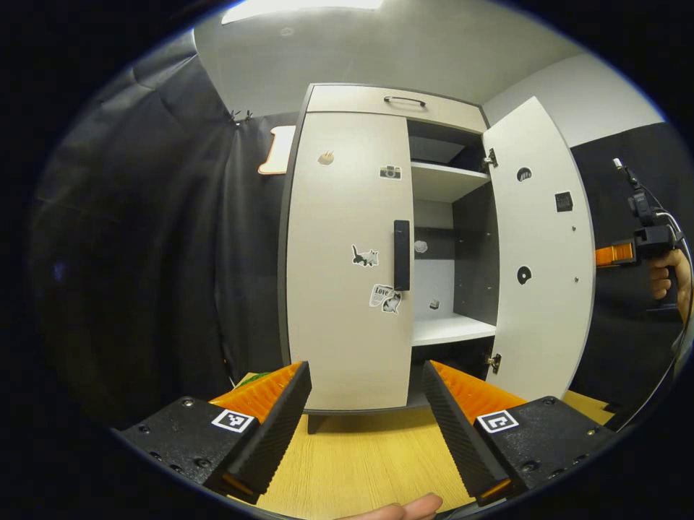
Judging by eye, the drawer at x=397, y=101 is 0.470 m from the camera.
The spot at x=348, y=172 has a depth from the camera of 0.444 m.
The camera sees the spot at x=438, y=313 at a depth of 0.753 m.
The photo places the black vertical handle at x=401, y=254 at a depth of 0.412 m.
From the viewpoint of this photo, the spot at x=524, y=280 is 0.372 m away.
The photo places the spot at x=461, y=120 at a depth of 0.472 m.
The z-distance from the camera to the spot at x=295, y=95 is 0.868 m.
